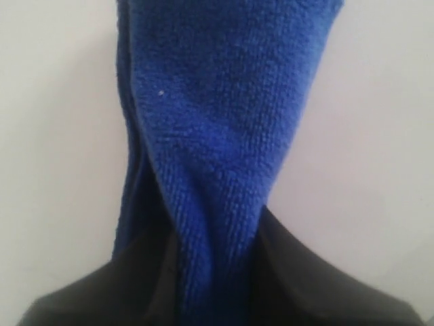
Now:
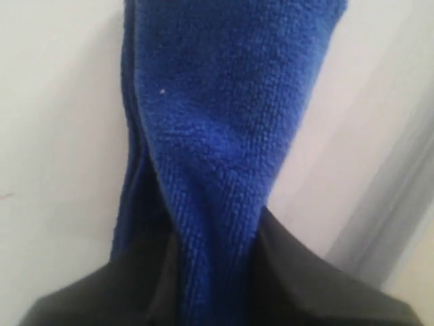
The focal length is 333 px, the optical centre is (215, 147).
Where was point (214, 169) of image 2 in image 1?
moved
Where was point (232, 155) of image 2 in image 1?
moved
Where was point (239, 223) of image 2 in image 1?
moved
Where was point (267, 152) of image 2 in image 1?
moved
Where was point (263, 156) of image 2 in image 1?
moved
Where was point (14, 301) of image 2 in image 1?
hidden
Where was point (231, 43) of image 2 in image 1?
moved
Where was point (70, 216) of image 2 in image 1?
hidden
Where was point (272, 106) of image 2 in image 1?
moved
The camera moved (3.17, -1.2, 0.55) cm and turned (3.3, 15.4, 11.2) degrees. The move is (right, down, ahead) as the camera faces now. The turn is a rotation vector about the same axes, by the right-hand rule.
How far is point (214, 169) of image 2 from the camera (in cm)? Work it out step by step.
Same point in image 1: it moved, so can't triangulate
Estimated depth ~ 9.4 cm
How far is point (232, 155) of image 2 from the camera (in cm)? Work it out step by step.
Same point in image 1: it moved, so can't triangulate
Estimated depth ~ 9.6 cm
